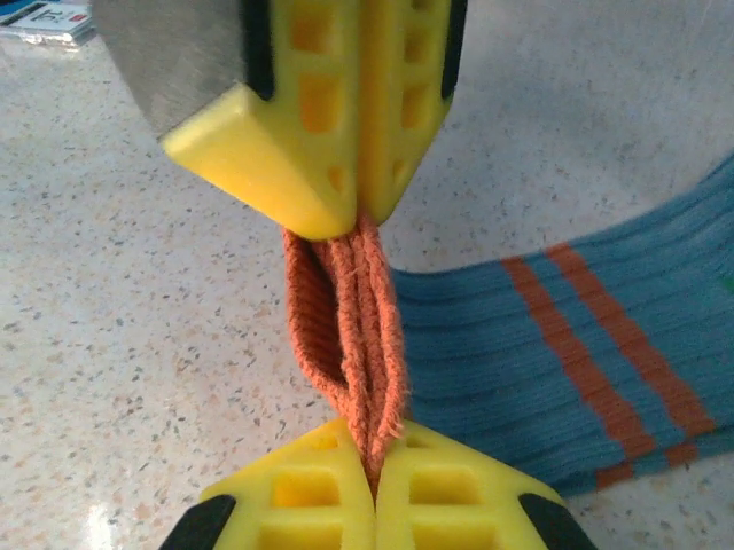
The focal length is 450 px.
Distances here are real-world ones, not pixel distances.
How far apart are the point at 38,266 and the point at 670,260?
10.57 inches

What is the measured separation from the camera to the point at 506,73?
0.270 m

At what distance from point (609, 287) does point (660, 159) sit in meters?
0.092

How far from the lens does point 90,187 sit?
23.9 cm

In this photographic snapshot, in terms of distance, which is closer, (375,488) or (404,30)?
(375,488)

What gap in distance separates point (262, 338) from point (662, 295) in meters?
0.146

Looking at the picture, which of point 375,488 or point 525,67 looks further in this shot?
point 525,67

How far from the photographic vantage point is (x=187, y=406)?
0.509ft

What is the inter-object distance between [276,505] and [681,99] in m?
0.282

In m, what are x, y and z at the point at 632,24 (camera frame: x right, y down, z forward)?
(0.175, -0.169, 0.294)

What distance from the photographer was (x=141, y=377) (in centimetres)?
16.4

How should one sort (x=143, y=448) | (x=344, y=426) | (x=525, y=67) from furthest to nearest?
(x=525, y=67), (x=143, y=448), (x=344, y=426)

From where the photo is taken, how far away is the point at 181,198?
0.739 ft

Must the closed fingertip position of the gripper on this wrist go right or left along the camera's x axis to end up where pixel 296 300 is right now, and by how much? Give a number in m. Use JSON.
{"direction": "left", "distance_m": 0.017}

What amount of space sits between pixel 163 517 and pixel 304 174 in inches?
4.57

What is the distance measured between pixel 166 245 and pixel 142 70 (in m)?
0.135

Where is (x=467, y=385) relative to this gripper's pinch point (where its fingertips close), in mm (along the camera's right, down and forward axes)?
(29, -2, 47)

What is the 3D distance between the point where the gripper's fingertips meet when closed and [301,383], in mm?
69

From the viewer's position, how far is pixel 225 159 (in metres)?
0.080

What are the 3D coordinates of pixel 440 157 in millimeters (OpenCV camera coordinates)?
(36, -61, 226)

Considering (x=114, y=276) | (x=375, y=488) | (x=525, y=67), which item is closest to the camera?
(x=375, y=488)

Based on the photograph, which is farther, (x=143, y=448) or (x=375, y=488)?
(x=143, y=448)

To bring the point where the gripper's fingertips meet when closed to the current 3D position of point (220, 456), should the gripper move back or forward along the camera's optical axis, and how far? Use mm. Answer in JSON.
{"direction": "forward", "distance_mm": 50}

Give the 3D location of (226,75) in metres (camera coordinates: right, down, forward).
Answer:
(-0.021, -0.031, 0.067)

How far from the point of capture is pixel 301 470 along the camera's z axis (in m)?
0.071

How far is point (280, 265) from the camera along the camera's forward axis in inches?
7.53

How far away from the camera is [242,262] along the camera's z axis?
0.194 meters
